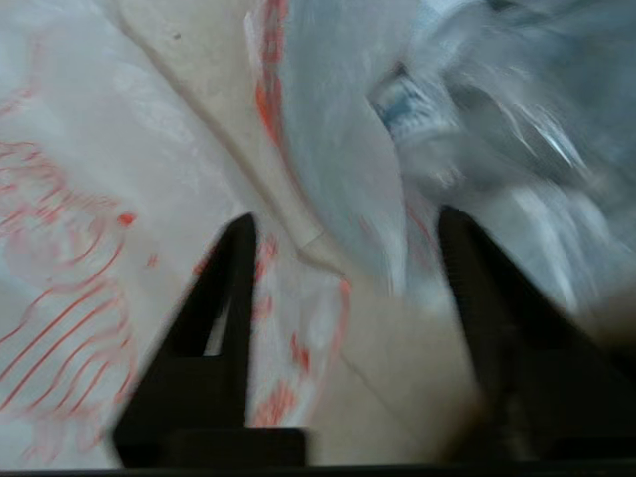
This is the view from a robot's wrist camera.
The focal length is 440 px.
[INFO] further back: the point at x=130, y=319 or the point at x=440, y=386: point at x=440, y=386
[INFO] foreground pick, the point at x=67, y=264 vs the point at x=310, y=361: point at x=67, y=264
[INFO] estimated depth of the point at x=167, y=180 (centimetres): 43.1
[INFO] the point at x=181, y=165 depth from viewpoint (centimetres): 42.8
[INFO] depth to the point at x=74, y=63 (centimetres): 42.0
